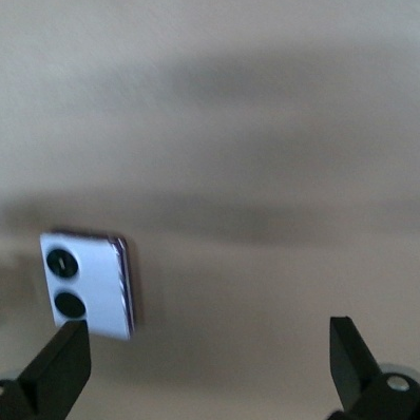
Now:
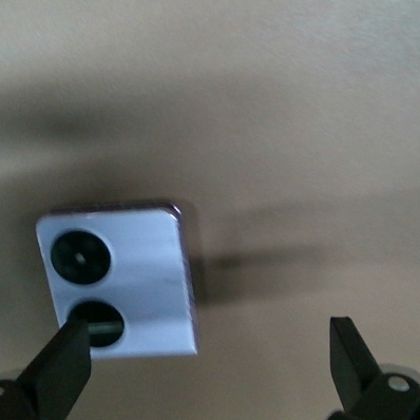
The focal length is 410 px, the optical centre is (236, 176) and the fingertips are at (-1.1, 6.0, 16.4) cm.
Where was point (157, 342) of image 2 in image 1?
[106, 327]
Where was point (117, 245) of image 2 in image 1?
[82, 261]
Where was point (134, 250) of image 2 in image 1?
[90, 263]
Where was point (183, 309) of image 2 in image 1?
[120, 307]
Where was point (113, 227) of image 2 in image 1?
[80, 249]
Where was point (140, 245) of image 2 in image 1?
[93, 261]
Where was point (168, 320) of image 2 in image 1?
[111, 313]
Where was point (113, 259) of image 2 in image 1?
[80, 270]
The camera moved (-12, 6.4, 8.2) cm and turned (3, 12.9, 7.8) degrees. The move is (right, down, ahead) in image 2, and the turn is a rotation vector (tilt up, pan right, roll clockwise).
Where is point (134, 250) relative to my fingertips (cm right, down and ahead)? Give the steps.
Same point in image 1: (90, 263)
Lens distortion: small
Corrected for the turn = (90, 263) rotated by (-3, -12.9, -7.8) degrees = (-11, 325)
Shift in x = -11 - 134 = -145 px
Pixels from centre = -11 - 236 = -247 px
Depth = (focal length × move right - pixels from centre × move ahead) / shift = (410 × (-12) - (-247) × 8.2) / (-145) = (-4920 - (-2025.4)) / (-145) = -2894.6 / (-145) = 20.0 cm
Right of the camera = (x - centre x) × depth / focal length = (134 - 236) × 20.0 / 410 = -5.0 cm
Down from the camera = (y - centre y) × depth / focal length = (250 - 176) × 20.0 / 410 = 3.6 cm
From the fingertips = (right, down, depth) - fingertips = (-5.0, 3.6, 20.0) - (-1.1, 6.0, 16.4) = (-3.9, -2.4, 3.6) cm
Between the fingers? no
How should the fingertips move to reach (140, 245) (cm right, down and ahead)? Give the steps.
Same point in image 1: (93, 261)
Lens distortion: small
Corrected for the turn = (93, 261) rotated by (-3, -12.9, -7.8) degrees = (-7, 323)
Shift in x = -7 - 140 = -147 px
Pixels from centre = -7 - 236 = -243 px
Depth = (focal length × move right - pixels from centre × move ahead) / shift = (410 × (-12) - (-243) × 8.2) / (-147) = (-4920 - (-1992.6)) / (-147) = -2927.4 / (-147) = 19.9 cm
Right of the camera = (x - centre x) × depth / focal length = (140 - 236) × 19.9 / 410 = -4.7 cm
Down from the camera = (y - centre y) × depth / focal length = (245 - 176) × 19.9 / 410 = 3.3 cm
From the fingertips = (right, down, depth) - fingertips = (-4.7, 3.3, 19.9) - (-1.1, 6.0, 16.4) = (-3.6, -2.7, 3.5) cm
Between the fingers? no
